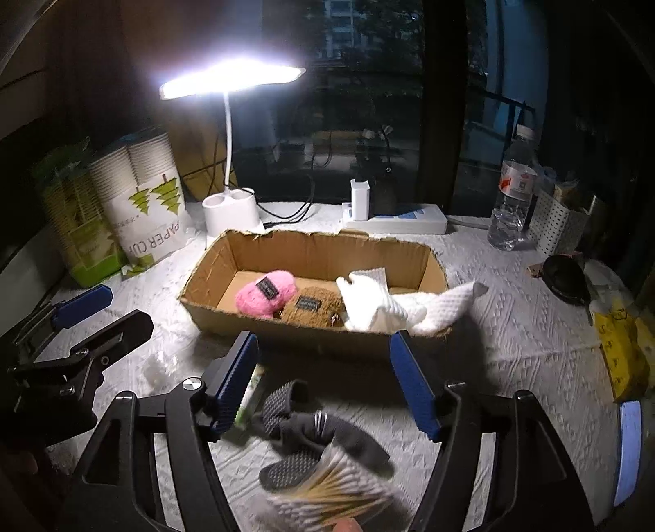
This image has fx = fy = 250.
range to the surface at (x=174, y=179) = 337 millimetres
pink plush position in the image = (x=266, y=293)
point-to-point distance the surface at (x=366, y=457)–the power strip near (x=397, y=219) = 355 millimetres
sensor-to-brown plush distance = 254 millimetres
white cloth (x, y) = (x=381, y=305)
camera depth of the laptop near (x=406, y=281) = No laptop in this image
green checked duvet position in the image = Not in frame
